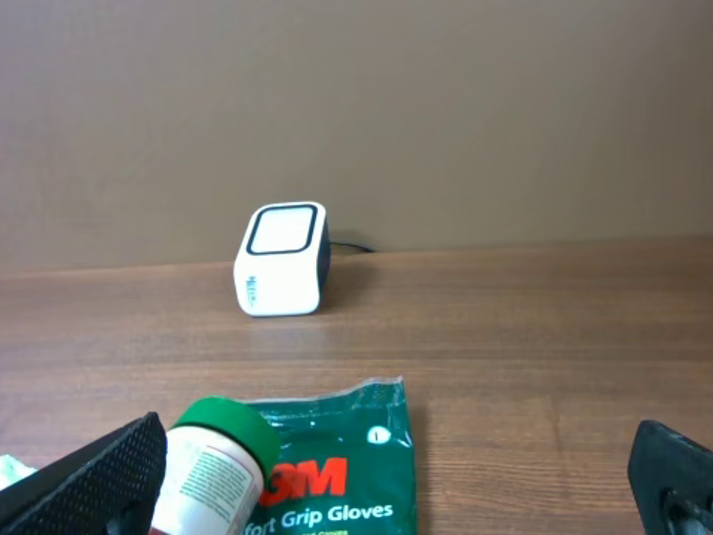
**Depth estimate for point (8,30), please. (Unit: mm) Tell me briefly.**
The depth of point (8,30) is 591 mm.

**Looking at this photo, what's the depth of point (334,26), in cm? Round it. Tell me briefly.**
Point (334,26) lies at roughly 53 cm from the camera.

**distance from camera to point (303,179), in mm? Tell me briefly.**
From the viewpoint of this photo, point (303,179) is 616 mm away.

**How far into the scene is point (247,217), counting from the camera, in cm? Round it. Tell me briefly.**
The distance from the camera to point (247,217) is 65 cm.

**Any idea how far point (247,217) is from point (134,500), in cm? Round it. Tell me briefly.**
Point (247,217) and point (134,500) are 58 cm apart.

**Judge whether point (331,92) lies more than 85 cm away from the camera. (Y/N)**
N

